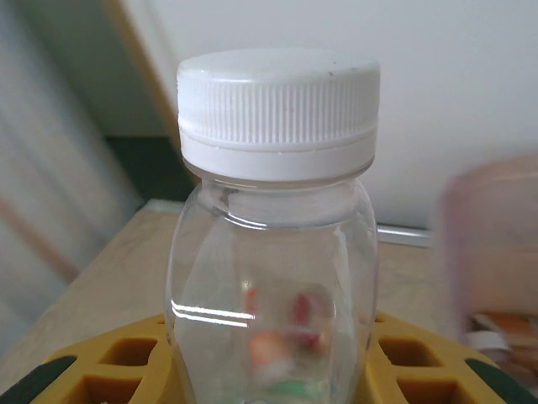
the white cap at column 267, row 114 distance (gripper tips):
6.4 centimeters
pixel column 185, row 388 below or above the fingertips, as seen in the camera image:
below
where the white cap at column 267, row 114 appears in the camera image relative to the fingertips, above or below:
above
